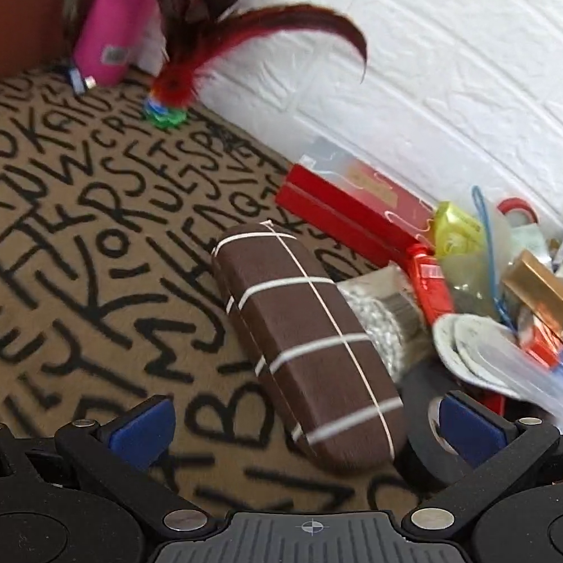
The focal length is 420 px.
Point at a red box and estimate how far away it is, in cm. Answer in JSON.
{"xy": [330, 188], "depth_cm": 33.2}
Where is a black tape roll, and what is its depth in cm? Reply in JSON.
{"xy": [427, 462], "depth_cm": 21.4}
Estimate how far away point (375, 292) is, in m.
0.279
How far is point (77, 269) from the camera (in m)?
0.206
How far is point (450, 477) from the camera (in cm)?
21.6
